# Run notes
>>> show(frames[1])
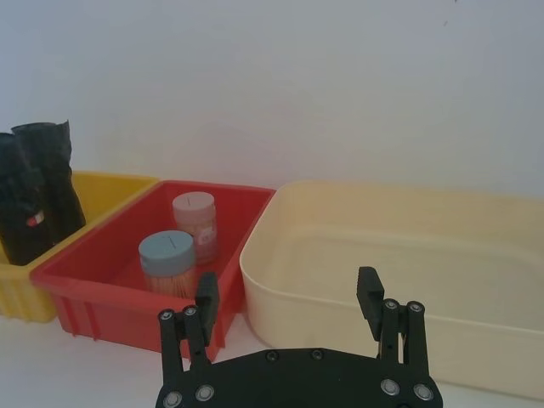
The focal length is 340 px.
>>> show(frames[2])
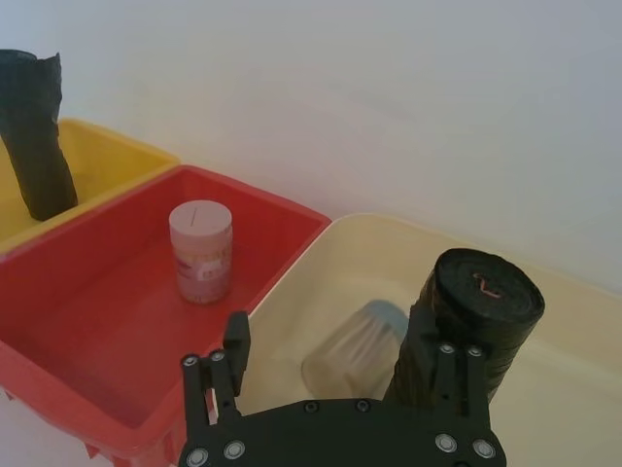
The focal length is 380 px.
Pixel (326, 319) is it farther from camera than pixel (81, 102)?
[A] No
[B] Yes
A
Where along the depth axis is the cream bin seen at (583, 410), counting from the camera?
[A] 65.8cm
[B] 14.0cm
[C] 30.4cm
C
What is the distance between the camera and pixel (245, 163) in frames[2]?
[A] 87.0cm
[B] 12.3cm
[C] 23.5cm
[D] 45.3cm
D
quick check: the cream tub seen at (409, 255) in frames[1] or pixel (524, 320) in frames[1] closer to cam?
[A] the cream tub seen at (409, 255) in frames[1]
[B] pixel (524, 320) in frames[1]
B
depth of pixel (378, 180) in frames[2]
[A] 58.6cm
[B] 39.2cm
B
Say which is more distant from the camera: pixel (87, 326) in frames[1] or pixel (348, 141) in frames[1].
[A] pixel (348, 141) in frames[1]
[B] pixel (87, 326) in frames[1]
A
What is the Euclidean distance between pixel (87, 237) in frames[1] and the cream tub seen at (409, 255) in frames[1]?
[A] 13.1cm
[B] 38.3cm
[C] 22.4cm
B
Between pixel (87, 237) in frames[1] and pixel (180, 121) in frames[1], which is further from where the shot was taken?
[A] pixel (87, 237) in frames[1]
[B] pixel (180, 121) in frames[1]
B
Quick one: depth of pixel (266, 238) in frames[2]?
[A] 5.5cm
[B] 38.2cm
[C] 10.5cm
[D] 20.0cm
B
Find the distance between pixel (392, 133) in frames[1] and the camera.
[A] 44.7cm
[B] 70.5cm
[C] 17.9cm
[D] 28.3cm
A
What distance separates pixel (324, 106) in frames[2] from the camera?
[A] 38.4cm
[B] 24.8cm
A
